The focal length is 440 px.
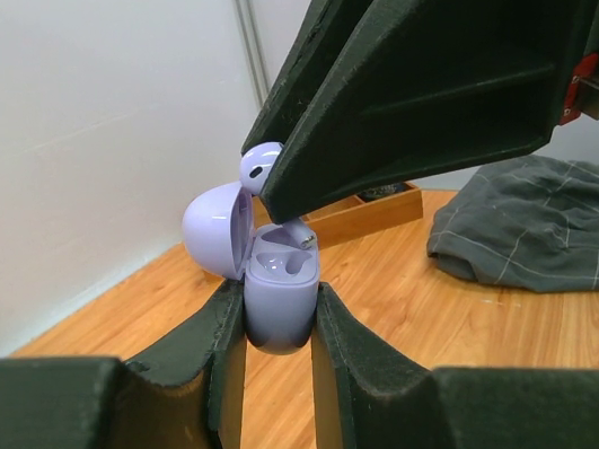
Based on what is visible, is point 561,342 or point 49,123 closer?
point 561,342

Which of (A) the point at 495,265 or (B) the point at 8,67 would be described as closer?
(A) the point at 495,265

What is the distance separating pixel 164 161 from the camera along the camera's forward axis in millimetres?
799

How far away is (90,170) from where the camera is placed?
2.241 ft

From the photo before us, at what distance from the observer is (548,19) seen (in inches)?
4.01

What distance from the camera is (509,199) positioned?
1.815ft

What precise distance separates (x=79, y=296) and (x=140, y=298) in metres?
0.121

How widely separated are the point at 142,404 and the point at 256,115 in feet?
3.258

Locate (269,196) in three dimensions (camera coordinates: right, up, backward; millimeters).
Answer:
(-8, 7, -119)

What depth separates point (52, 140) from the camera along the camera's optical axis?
2.065 ft

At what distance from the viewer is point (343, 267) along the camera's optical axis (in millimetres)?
607

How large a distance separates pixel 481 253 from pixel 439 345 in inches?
5.03

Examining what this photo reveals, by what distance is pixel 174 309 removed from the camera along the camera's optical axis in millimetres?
596

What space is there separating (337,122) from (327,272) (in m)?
0.504

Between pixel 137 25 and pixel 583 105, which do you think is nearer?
pixel 583 105

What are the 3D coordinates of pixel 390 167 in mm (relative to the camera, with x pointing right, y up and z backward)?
(26, 16, -126)

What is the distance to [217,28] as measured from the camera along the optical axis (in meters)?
0.876

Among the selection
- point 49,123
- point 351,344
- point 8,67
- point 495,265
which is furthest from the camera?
point 49,123

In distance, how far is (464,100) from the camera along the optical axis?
0.396ft

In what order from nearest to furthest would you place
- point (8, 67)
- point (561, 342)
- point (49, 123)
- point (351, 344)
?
1. point (351, 344)
2. point (561, 342)
3. point (8, 67)
4. point (49, 123)

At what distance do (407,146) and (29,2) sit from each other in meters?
0.675

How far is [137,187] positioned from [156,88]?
0.179 m

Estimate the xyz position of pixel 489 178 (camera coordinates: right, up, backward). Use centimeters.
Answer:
(25.8, 6.2, -61.0)
